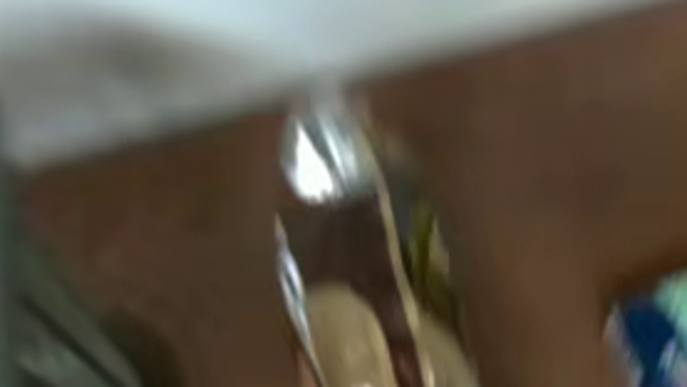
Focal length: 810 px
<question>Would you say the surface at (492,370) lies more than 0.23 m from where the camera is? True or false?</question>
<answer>true</answer>
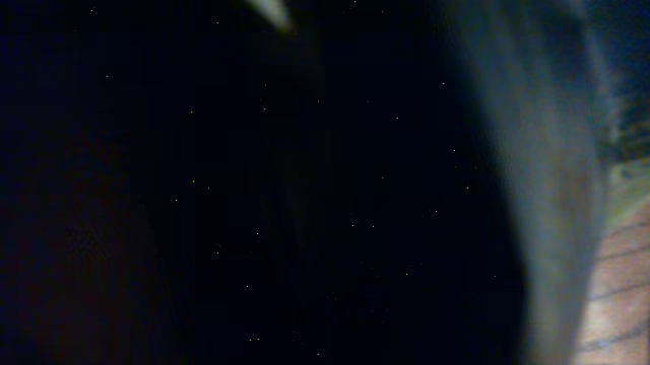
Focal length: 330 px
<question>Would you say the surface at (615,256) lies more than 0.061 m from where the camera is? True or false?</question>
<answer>true</answer>
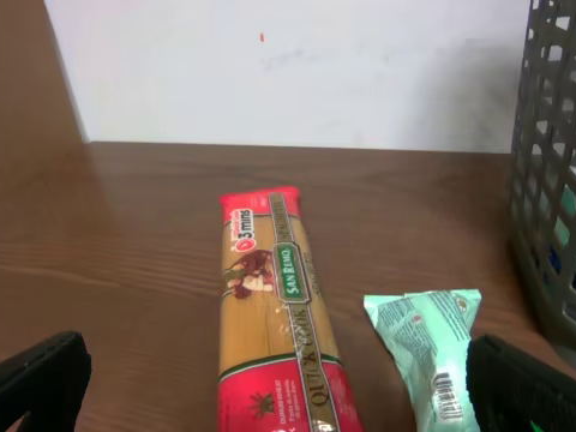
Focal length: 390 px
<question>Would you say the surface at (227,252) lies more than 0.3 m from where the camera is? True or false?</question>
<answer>true</answer>
